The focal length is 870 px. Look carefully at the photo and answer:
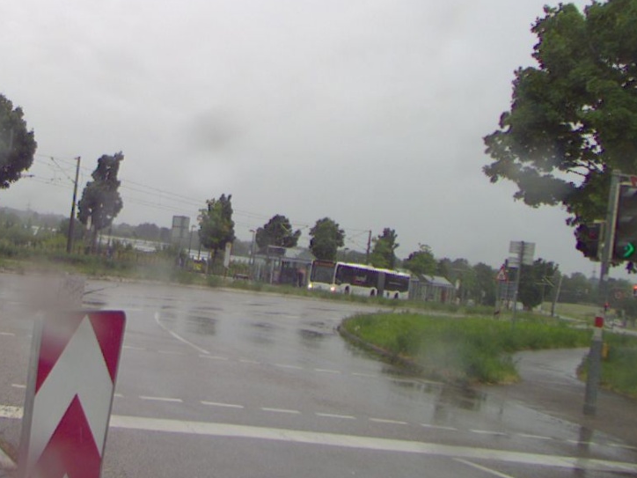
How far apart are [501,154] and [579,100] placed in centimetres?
267

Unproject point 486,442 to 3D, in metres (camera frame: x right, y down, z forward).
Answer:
(1.77, 2.15, 10.22)

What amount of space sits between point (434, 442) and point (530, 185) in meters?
14.0

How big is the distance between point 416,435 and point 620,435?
4494mm

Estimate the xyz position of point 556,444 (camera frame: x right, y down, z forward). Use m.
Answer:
(2.70, 2.33, 11.14)

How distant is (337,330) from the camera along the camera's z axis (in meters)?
25.9

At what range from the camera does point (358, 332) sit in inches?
892

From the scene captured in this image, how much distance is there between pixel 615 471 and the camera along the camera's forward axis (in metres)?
10.1

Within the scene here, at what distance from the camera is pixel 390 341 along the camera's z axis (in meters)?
19.7

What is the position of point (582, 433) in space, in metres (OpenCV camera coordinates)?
(3.45, 2.52, 12.86)

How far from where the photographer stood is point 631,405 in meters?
17.5

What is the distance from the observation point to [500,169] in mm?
22198

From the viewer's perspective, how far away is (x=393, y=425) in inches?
402

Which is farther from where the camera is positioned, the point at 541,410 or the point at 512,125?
the point at 512,125

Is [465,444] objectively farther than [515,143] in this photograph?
No

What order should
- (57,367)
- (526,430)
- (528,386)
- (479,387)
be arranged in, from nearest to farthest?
(57,367) < (526,430) < (479,387) < (528,386)

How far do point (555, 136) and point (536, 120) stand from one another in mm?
975

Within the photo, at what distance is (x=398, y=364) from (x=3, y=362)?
10173 millimetres

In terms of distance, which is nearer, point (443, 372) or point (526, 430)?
point (526, 430)

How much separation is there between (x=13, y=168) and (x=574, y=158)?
3558 centimetres

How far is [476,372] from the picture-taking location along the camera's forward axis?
16.9 metres

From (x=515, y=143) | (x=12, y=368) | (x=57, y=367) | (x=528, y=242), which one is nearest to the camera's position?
(x=12, y=368)

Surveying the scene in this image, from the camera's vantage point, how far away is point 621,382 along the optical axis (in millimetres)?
20757
